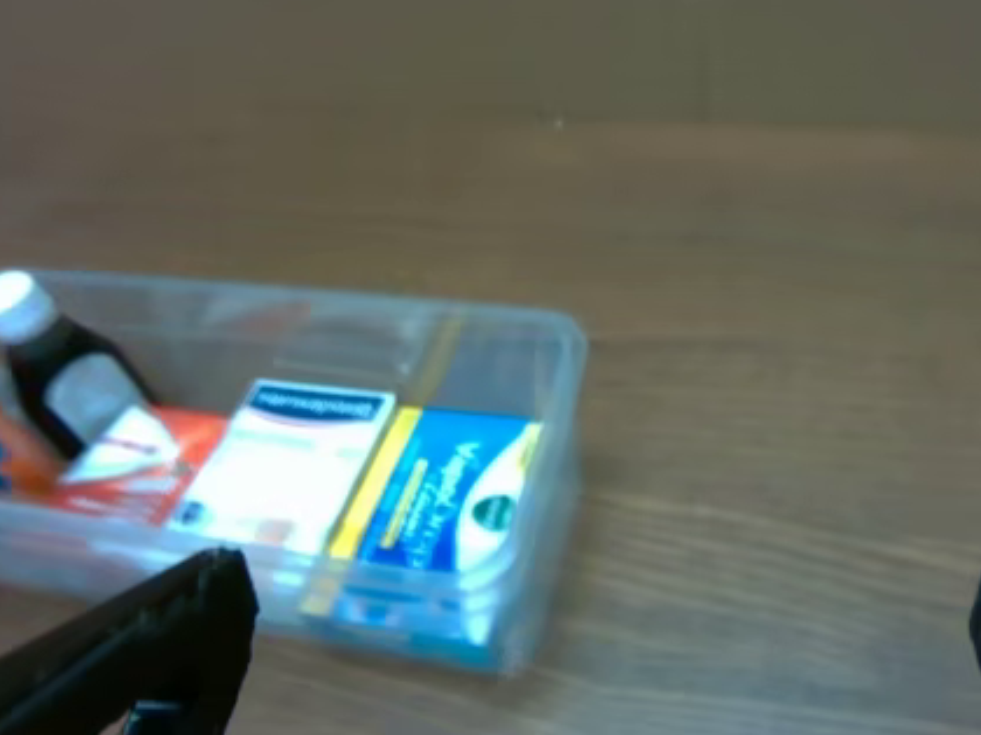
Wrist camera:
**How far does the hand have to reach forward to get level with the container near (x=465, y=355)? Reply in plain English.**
Looking down the gripper's axis, the fingertips are behind the container near (x=465, y=355) by 24.8 cm.

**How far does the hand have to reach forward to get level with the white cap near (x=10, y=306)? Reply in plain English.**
Looking down the gripper's axis, the fingertips are behind the white cap near (x=10, y=306) by 24.5 cm.

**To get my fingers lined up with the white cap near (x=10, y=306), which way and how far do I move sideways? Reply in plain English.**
Lining my fingers up with the white cap near (x=10, y=306) takes a sideways move of 27.8 cm to the left.

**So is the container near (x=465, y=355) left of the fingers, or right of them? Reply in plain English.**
Measured against the claw, the container near (x=465, y=355) lies left.

